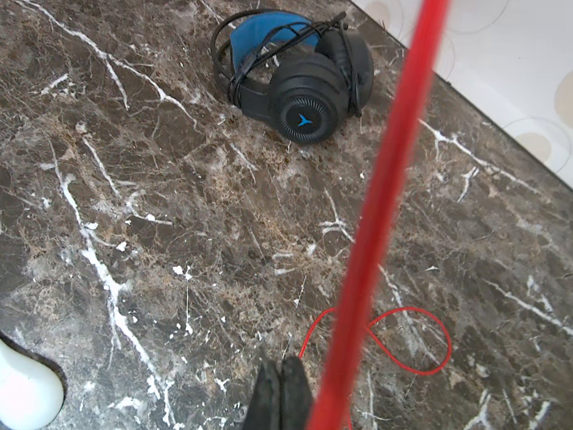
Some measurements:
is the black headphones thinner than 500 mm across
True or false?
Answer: true
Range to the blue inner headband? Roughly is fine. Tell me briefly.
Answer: Roughly 440 mm.
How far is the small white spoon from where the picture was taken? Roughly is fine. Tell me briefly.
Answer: 256 mm.
